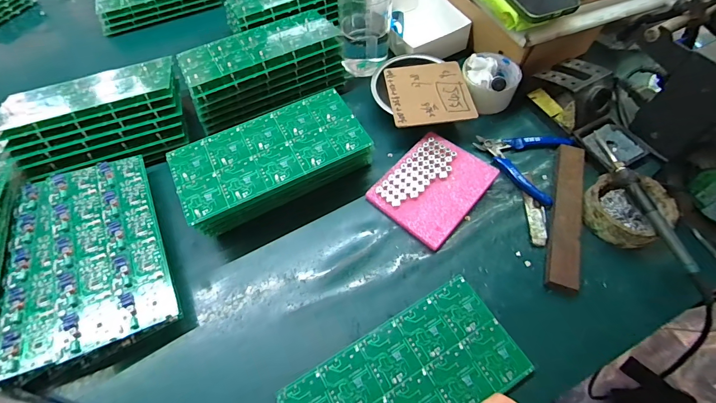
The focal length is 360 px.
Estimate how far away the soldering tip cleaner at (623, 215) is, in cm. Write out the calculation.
Opposite edges: (583, 211), (679, 211)
Physical size parallel to the image plane ~ 10.9 cm
Apparent size = 679 - 583 = 96 px
Depth = focal length * physical size / apparent size = 360 * 10.9 / 96 = 40.9 cm
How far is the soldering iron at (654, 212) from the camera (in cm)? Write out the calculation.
Opposite edges: (594, 134), (712, 294)
Physical size parallel to the image plane ~ 21.6 cm
Apparent size = sqrt((712 - 594)**2 + (294 - 134)**2) = 199 px
Depth = focal length * physical size / apparent size = 360 * 21.6 / 199 = 39.1 cm
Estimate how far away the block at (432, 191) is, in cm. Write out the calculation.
Opposite edges: (461, 148), (398, 224)
Physical size parallel to the image plane ~ 12.7 cm
Apparent size = sqrt((461 - 398)**2 + (224 - 148)**2) = 99 px
Depth = focal length * physical size / apparent size = 360 * 12.7 / 99 = 46.2 cm
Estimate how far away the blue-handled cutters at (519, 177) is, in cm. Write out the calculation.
Opposite edges: (473, 144), (574, 144)
Physical size parallel to the image plane ~ 13.6 cm
Apparent size = 574 - 473 = 101 px
Depth = focal length * physical size / apparent size = 360 * 13.6 / 101 = 48.5 cm
